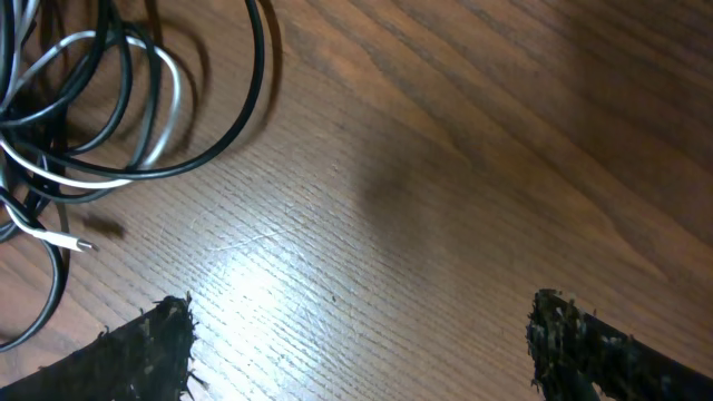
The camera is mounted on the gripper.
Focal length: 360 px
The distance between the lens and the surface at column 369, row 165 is 173 mm.
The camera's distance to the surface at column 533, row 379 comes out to 171 mm.
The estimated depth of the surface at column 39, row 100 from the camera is 189 mm.
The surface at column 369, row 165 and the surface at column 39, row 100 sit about 178 mm from each other.
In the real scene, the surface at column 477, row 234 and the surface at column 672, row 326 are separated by 96 mm, point to point.
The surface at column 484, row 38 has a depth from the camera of 164 mm.
